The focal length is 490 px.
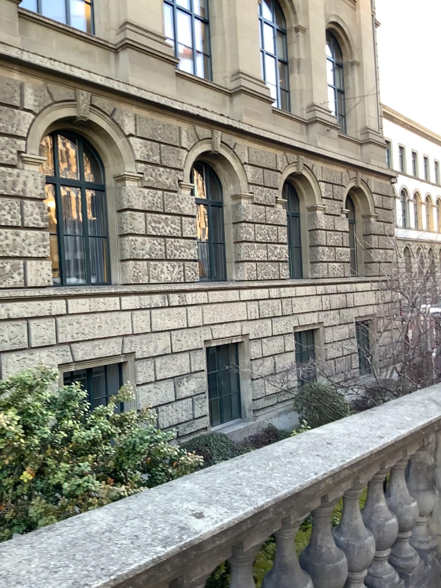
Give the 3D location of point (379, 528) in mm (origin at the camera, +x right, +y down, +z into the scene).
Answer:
(786, 1187, 2396)

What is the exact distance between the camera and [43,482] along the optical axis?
6.58 feet

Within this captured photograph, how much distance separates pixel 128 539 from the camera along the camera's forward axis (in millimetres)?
1190

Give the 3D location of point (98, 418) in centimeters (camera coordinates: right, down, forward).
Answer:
(-59, 64, 239)

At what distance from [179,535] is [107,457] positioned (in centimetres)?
113

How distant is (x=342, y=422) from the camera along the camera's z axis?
2.35 m

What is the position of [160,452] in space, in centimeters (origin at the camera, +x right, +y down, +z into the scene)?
(-30, 83, 244)

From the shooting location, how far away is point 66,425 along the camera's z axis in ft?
7.17

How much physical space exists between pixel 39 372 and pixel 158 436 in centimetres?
68

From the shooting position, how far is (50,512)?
76.8 inches

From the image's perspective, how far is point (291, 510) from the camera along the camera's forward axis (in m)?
1.74

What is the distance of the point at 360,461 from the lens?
200cm

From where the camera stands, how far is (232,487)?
1.51 meters

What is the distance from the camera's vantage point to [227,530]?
1.41 metres

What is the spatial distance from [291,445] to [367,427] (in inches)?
19.2
